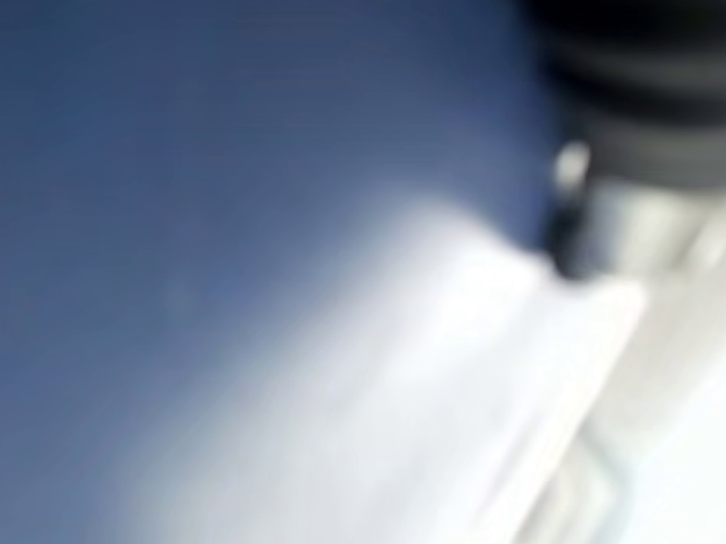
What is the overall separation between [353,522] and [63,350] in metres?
0.12

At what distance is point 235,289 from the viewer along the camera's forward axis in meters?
0.15

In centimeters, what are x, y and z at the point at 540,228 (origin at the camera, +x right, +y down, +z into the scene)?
(6.3, -1.6, 17.7)

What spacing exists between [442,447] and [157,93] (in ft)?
0.51

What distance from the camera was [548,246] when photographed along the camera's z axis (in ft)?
0.59

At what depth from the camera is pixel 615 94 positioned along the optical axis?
0.484 ft

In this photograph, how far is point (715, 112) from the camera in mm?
137

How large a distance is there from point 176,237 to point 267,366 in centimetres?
5.1

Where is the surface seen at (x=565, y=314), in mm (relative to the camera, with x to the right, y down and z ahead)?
(77, 16, 189)

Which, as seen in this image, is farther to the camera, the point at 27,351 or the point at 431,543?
the point at 431,543

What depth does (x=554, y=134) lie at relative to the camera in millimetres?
169

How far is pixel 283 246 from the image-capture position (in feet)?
0.51

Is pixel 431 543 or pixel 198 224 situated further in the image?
pixel 431 543

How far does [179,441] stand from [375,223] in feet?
0.32

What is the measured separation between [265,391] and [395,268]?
2.39 inches

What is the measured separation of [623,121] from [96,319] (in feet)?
0.56

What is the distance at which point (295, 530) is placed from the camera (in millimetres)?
175

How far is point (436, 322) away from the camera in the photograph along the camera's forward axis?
0.577ft

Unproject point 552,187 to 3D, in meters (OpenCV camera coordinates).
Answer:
(0.066, -0.029, 0.174)

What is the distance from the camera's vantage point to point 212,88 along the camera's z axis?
14.1 centimetres
